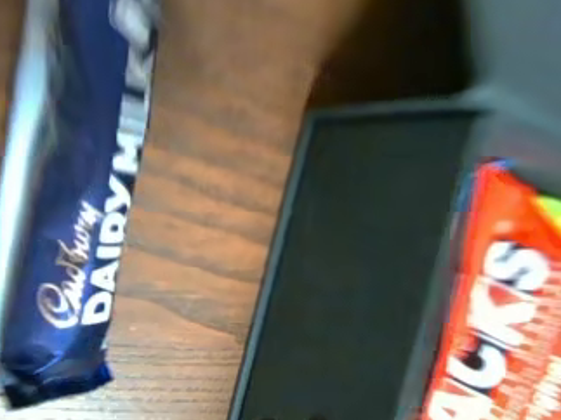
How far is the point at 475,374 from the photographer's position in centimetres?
18.1

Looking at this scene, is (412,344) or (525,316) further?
(525,316)

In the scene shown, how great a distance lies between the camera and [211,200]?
0.19 metres

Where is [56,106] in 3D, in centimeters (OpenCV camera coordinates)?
(-5.7, -2.6, 14.6)

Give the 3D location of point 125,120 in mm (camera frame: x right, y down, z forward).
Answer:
(-40, -23, 147)

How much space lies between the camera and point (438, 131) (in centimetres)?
14.6

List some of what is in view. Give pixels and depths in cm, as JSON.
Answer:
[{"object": "blue Cadbury Dairy Milk bar", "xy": [75, 195], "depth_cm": 14.4}]

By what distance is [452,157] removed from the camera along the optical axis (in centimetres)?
14.1

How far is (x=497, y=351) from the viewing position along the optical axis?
0.595 feet

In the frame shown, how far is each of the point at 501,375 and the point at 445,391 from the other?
0.02 meters

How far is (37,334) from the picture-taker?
0.14 meters

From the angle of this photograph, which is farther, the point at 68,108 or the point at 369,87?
the point at 369,87

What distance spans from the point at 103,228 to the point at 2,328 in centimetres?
3.9

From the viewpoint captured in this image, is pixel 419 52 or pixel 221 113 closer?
pixel 221 113

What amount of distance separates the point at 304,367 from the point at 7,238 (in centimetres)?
9.3

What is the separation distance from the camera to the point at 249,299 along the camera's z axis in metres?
0.20

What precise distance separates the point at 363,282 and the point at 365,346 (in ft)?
0.06

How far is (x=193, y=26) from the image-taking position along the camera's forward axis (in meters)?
0.18
